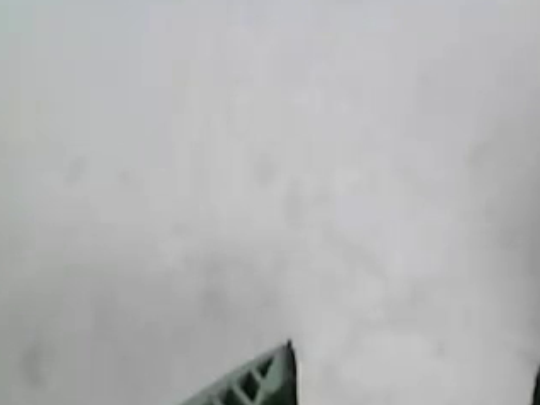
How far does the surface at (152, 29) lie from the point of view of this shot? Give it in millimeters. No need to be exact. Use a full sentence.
The range from the camera to the surface at (152, 29) is 263 mm.
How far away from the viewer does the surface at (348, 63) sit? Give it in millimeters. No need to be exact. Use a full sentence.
The surface at (348, 63) sits 255 mm from the camera.
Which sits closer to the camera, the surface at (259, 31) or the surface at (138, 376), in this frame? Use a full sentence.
Measured from the camera, the closer of the surface at (259, 31) and the surface at (138, 376) is the surface at (138, 376).
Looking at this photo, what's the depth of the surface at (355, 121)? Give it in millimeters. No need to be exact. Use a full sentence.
The range from the camera to the surface at (355, 121) is 245 mm.
